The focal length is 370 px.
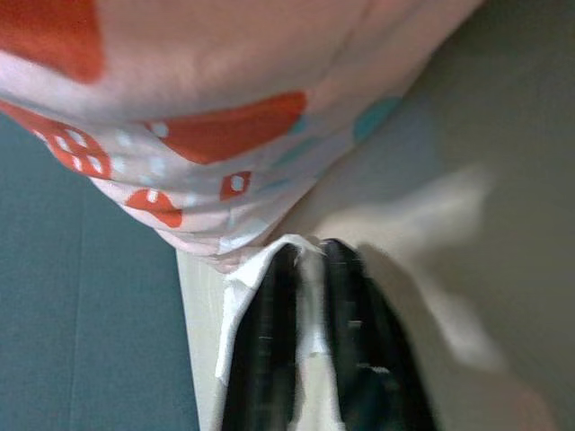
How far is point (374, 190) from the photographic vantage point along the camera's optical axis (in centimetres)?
11.2

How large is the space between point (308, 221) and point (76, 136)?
0.266ft

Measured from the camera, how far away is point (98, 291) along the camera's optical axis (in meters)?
0.424

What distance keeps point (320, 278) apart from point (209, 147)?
0.143 ft

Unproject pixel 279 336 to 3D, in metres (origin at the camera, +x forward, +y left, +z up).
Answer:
(0.075, 0.002, -0.025)

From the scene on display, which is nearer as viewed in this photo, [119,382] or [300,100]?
[300,100]

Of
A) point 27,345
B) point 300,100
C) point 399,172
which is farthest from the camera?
point 27,345

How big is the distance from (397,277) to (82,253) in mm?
445

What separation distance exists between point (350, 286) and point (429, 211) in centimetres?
3.2

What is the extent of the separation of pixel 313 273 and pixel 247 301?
0.083ft

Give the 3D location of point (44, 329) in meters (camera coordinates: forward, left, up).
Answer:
(0.379, 0.255, -0.120)

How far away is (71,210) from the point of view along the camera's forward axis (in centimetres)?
47.7

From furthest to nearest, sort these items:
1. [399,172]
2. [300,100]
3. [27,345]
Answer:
[27,345]
[399,172]
[300,100]

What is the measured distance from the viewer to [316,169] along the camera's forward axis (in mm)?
122

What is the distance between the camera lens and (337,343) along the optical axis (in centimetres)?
7.5

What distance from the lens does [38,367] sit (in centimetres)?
35.7

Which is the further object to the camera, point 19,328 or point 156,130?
point 19,328

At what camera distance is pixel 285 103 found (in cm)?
7.5

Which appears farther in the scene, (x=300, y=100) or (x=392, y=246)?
(x=392, y=246)

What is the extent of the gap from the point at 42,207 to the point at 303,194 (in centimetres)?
45.7

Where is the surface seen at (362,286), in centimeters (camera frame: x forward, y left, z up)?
(8.1, -1.6, -1.6)

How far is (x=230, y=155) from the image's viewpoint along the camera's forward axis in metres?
0.088

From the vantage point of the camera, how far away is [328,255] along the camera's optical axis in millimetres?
96
